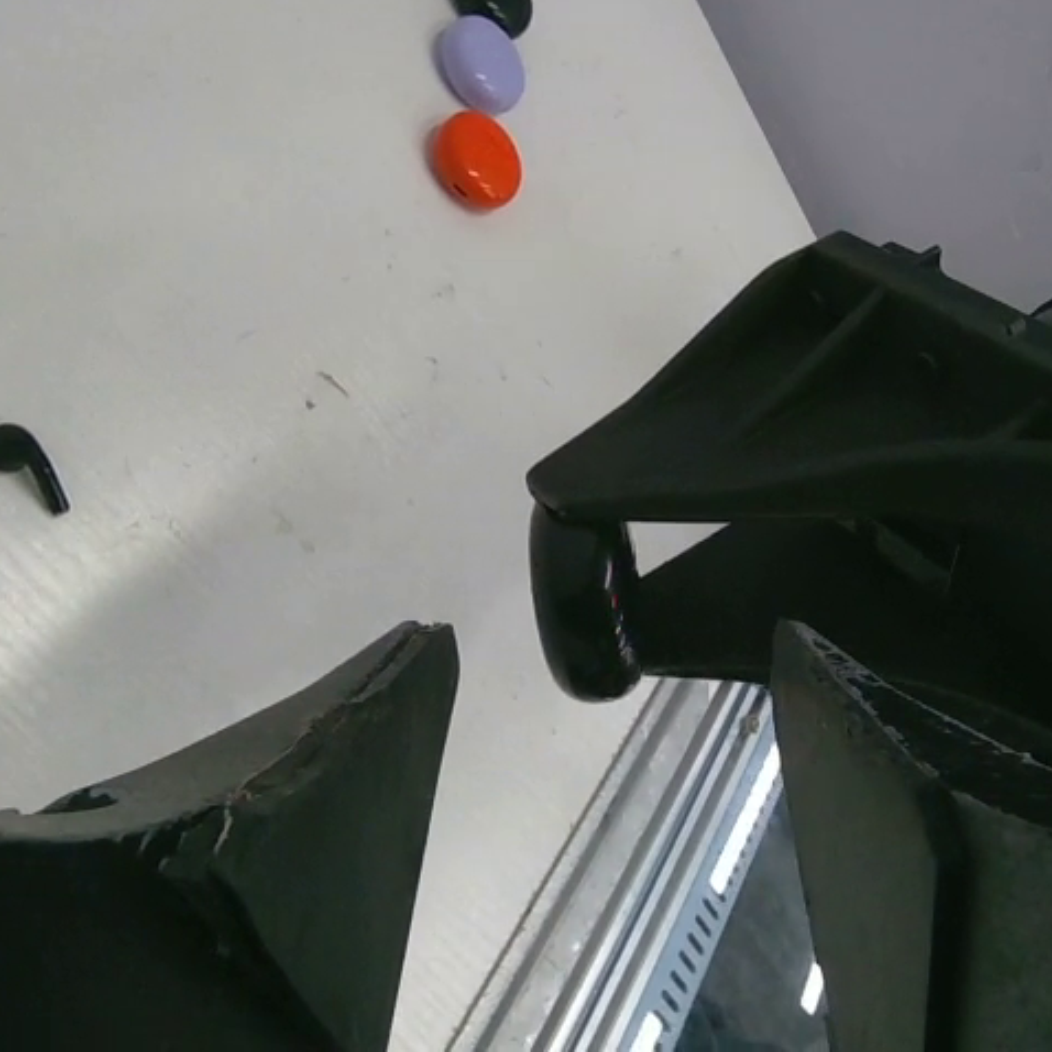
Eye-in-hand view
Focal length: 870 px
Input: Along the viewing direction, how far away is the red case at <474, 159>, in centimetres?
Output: Its depth is about 42.8 cm.
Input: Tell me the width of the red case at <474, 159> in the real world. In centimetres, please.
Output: That'd be about 4.9 cm.
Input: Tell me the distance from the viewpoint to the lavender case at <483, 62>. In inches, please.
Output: Looks like 17.5 in.
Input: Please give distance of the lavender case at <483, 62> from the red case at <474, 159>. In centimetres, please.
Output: About 6.0 cm.
